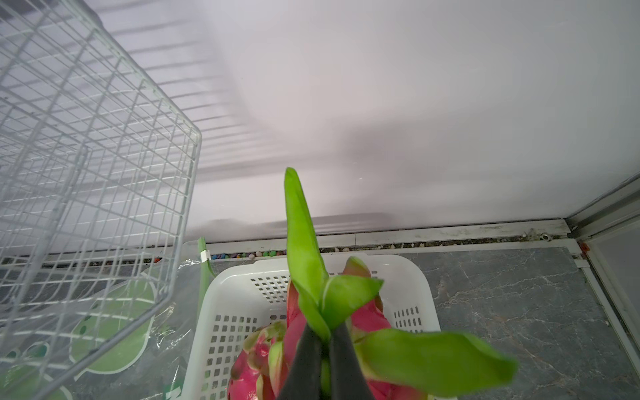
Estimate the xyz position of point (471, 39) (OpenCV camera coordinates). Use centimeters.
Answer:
(9.7, -9.3, 14.4)

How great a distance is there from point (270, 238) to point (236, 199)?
4.94 inches

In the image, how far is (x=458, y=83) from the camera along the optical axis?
16.9 cm

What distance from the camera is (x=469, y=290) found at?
0.317 meters

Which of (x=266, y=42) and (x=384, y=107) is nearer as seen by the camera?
(x=266, y=42)

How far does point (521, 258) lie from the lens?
0.323 metres

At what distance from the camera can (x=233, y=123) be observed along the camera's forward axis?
0.205 metres

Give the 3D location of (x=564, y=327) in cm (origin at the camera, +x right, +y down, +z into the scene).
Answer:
(30.4, 15.6, 28.1)

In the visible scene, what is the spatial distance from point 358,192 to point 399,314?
15.5 centimetres

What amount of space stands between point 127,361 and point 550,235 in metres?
0.589

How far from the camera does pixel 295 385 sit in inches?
2.28

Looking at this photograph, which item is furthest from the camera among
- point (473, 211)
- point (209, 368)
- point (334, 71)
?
point (473, 211)

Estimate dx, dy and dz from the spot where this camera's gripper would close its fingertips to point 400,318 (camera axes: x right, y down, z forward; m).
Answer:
(0.101, 0.098, 0.192)

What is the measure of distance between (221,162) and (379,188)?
18.9 centimetres

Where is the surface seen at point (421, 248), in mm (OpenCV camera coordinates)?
(160, 81, 359)

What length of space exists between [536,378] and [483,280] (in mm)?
107

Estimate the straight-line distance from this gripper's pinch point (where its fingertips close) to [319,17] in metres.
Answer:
0.156

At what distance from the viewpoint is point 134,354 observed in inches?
10.12

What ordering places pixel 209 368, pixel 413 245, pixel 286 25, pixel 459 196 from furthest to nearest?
pixel 413 245, pixel 459 196, pixel 209 368, pixel 286 25

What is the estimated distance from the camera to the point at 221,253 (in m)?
0.417

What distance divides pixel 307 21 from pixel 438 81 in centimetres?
10.3

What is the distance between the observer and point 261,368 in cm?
22.9

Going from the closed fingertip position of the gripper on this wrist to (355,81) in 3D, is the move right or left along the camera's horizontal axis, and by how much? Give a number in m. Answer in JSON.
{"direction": "right", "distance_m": 0.025}

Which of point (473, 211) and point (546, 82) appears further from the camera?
point (473, 211)

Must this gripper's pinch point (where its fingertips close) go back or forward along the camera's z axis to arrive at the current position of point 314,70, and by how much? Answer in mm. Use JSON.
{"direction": "forward", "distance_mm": 68}

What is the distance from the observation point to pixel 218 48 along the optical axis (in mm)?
150
